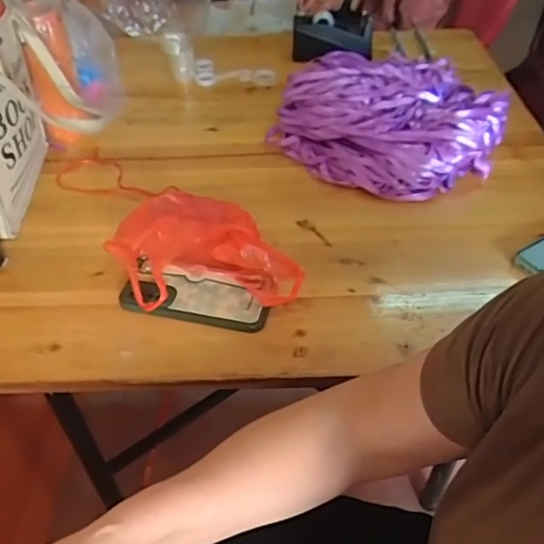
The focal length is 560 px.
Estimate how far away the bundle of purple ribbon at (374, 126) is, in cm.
81.9
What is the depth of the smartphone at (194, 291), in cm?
59.9
